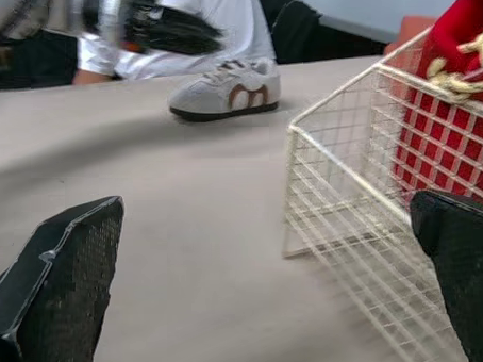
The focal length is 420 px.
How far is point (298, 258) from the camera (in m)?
0.306
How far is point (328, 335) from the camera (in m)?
0.247
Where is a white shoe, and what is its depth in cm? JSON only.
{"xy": [238, 88], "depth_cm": 51.9}
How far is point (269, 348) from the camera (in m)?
0.238
